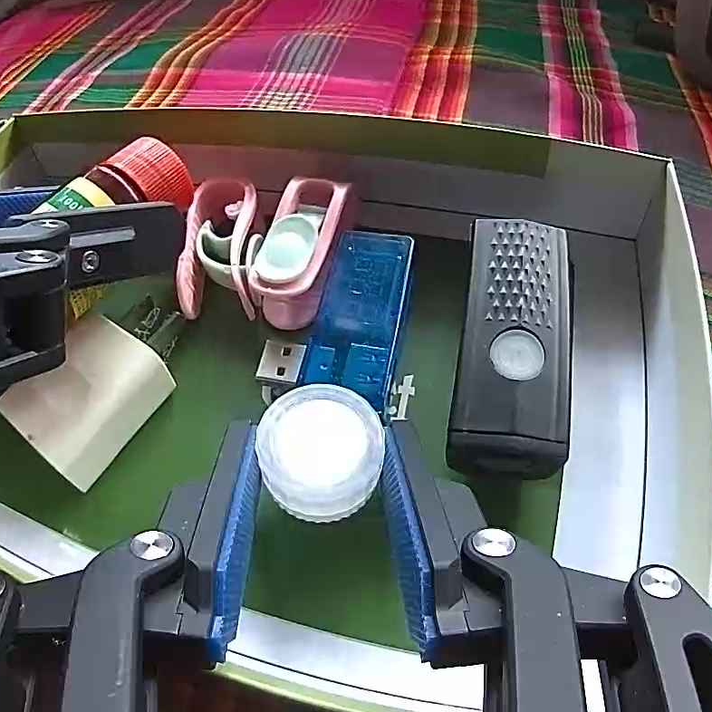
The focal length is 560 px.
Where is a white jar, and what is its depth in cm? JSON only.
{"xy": [319, 446], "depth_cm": 11.5}
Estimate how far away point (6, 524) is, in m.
0.129
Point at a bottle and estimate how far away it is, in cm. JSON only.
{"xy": [127, 184], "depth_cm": 14.4}
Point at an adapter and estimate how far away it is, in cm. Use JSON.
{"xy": [88, 407], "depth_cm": 12.8}
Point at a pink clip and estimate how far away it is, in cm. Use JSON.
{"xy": [267, 251], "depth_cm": 14.9}
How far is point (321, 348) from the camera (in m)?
0.140
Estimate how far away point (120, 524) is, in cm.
12.8
